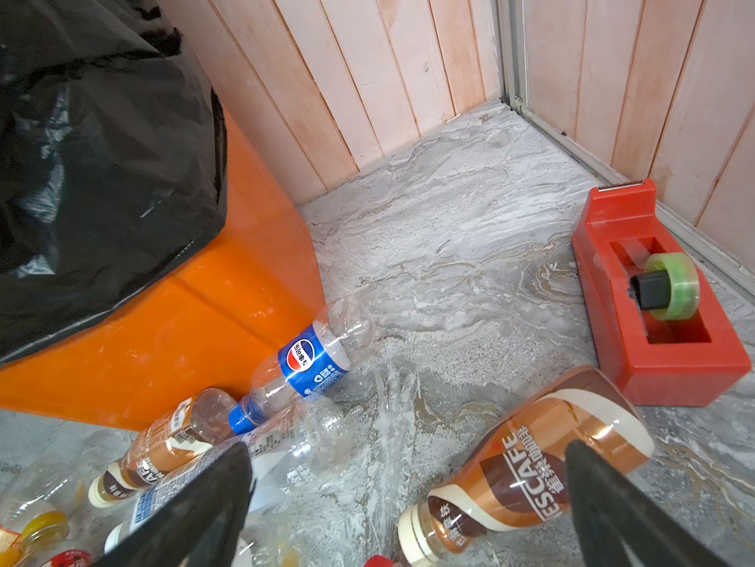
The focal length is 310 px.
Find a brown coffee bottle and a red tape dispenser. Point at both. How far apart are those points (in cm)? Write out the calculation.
Brown coffee bottle: pixel (540, 466), depth ≈ 17.9 cm
Red tape dispenser: pixel (656, 303), depth ≈ 19.9 cm
Difference across the image ≈ 11.8 cm
Depth difference = 19.9 − 17.9 = 2.0 cm
Straight-line distance = √(difference across the image² + depth difference²) = √(11.8² + 2.0²) = 12.0 cm
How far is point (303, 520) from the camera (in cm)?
26.1
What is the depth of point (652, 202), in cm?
24.6
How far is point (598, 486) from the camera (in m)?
0.078
